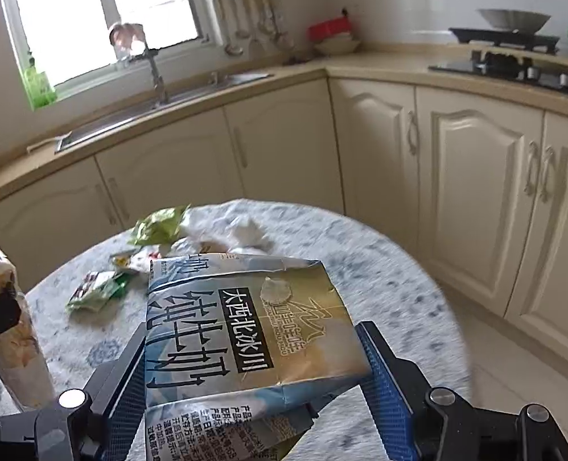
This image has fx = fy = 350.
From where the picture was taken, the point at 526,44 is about 26 in away.
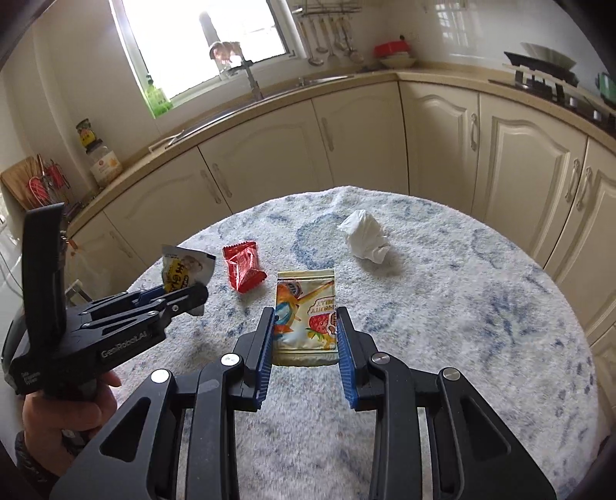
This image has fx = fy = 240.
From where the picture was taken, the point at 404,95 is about 31 in away.
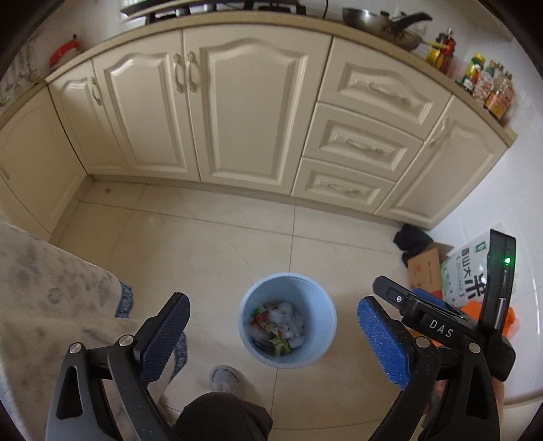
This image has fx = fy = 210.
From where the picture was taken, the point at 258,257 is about 34 in away.
